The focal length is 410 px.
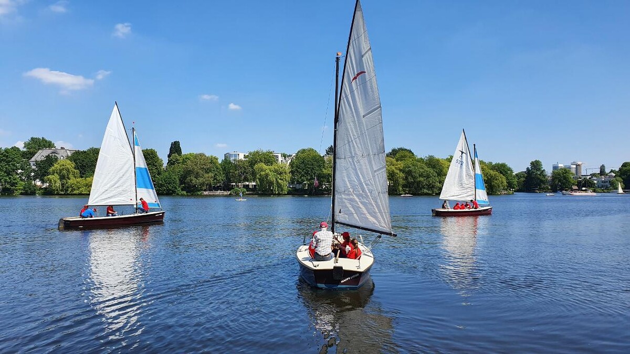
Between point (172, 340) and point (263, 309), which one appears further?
point (263, 309)

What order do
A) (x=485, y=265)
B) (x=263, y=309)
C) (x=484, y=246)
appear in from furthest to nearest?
1. (x=484, y=246)
2. (x=485, y=265)
3. (x=263, y=309)

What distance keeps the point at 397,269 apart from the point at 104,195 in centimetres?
3425

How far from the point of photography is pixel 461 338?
12719 millimetres

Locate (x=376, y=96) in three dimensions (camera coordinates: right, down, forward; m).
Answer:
(2.65, -3.49, 17.86)

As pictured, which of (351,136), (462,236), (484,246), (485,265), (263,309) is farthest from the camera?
(462,236)

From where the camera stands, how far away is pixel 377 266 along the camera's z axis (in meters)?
23.8

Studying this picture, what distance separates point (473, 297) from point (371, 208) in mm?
5669

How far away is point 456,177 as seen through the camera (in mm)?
58281

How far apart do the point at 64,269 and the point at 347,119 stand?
17.8 m

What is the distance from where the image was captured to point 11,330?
13.4 m

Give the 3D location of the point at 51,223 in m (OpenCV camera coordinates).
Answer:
(-30.64, 5.44, 47.91)

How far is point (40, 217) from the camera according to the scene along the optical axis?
56.1 m

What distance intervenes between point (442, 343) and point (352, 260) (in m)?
6.04

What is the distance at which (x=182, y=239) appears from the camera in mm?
35500

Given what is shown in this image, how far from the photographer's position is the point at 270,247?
31.0 meters

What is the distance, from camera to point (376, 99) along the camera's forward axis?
1788cm

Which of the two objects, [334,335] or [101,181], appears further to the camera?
[101,181]

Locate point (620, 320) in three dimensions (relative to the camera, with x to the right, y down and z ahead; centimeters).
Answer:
(1067, 502, 1436)

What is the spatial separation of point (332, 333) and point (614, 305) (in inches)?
455

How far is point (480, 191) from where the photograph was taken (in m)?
63.3

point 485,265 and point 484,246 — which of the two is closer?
point 485,265

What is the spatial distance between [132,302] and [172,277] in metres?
4.52
